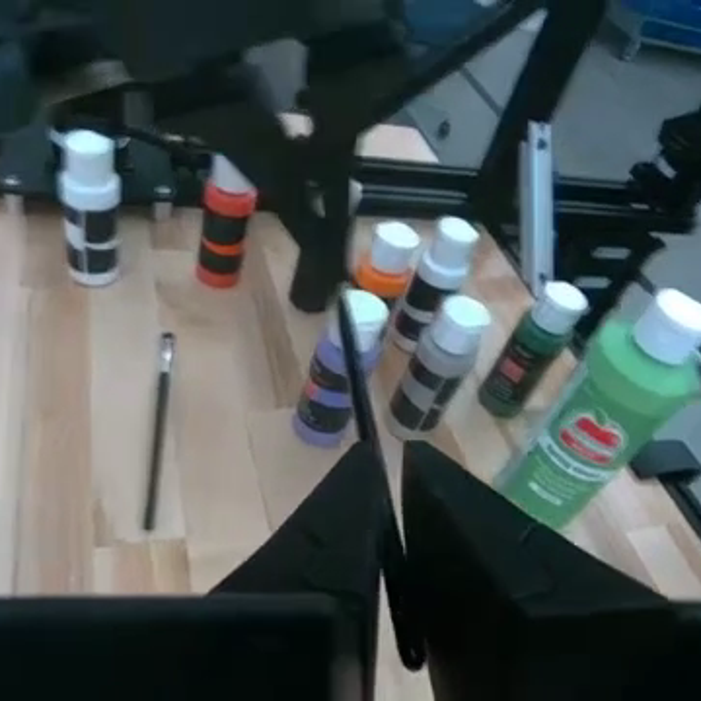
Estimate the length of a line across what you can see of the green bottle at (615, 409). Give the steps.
Real size ≈ 4.5 cm
Edges: (572, 378), (651, 435)
Size in the image = √((651 - 572)² + (435 - 378)²) = 97 px
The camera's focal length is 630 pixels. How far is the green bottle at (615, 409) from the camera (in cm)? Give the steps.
Depth = focal length · real size / size in the image = 630 · 4.5 / 97 = 29.2 cm
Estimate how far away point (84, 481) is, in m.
0.328
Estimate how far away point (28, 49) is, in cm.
16.3
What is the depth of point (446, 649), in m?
0.080
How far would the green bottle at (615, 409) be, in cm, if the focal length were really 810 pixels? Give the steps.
Depth = focal length · real size / size in the image = 810 · 4.5 / 97 = 37.6 cm
